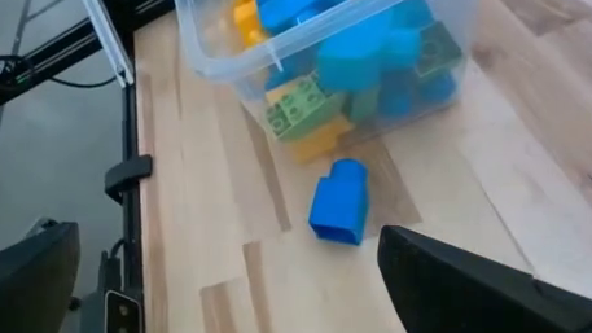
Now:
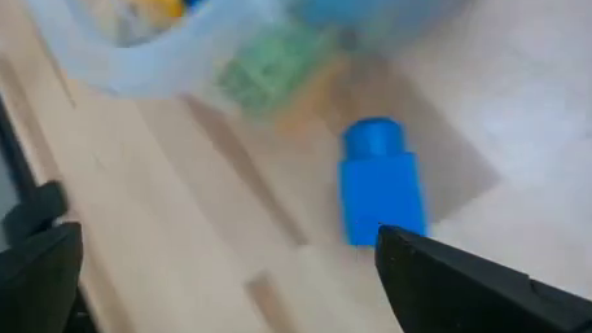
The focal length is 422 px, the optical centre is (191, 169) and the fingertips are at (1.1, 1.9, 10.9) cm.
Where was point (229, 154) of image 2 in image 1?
[263, 166]
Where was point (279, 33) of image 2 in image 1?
[306, 91]
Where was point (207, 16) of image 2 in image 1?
[249, 53]
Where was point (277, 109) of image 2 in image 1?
[296, 139]
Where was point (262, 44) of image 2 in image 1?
[295, 94]
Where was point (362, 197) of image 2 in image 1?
[324, 200]
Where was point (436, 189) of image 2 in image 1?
[375, 213]
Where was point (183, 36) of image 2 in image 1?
[236, 59]
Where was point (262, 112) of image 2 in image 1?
[284, 135]
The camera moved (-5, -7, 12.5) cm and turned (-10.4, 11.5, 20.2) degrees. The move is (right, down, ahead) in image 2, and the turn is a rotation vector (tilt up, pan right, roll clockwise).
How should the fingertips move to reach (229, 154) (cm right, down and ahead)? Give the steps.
Match in image 1: (263, 166)
Lens distortion: small
Corrected for the turn = (263, 166) rotated by (10.4, -11.5, -20.2) degrees = (161, 80)
Parallax in y = 80 - 154 = -74 px
Pixels from centre = 80 - 169 = -89 px
Depth = (focal length · move down - pixels from centre · move ahead) / parallax = (422 · (-7) - (-89) · 12.5) / (-74) = (-2954 - (-1112.5)) / (-74) = -1841.5 / (-74) = 24.9 cm
Right of the camera = (x - centre x) · depth / focal length = (229 - 191) · 24.9 / 422 = 2.2 cm
Down from the camera = (y - centre y) · depth / focal length = (154 - 169) · 24.9 / 422 = -0.9 cm
Offset = (right, down, depth) - fingertips = (2.2, -0.9, 24.9) - (1.1, 1.9, 10.9) = (1.1, -2.8, 14.0) cm
Between the fingers? no
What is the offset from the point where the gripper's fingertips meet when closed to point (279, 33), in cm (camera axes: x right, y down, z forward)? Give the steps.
Match in image 1: (306, 91)
Lens distortion: small
Corrected for the turn = (306, 91) rotated by (10.4, -11.5, -20.2) degrees = (176, -9)
Parallax in x = 176 - 279 = -103 px
Pixels from centre = 176 - 191 = -15 px
Depth = (focal length · move right - pixels from centre · move ahead) / parallax = (422 · (-5) - (-15) · 12.5) / (-103) = (-2110 - (-187.5)) / (-103) = -1922.5 / (-103) = 18.7 cm
Right of the camera = (x - centre x) · depth / focal length = (279 - 191) · 18.7 / 422 = 3.9 cm
Down from the camera = (y - centre y) · depth / focal length = (33 - 169) · 18.7 / 422 = -6.0 cm
Offset = (right, down, depth) - fingertips = (3.9, -6.0, 18.7) - (1.1, 1.9, 10.9) = (2.8, -7.9, 7.8) cm
Between the fingers? no
